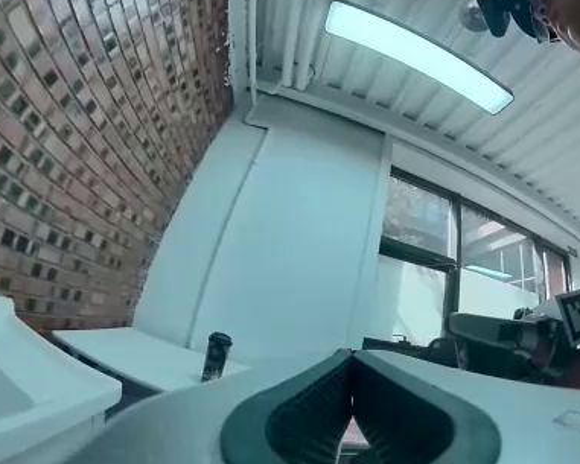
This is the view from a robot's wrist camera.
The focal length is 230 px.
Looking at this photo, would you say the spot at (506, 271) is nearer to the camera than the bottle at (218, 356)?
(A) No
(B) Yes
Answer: A
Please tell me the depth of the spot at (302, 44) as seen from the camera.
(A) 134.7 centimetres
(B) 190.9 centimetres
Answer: A
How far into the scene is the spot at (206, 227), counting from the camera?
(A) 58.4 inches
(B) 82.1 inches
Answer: A
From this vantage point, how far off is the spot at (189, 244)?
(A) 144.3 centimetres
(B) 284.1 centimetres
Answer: A
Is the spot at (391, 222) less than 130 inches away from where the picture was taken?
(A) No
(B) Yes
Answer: B
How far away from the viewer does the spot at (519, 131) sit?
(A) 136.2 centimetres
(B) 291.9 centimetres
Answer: A
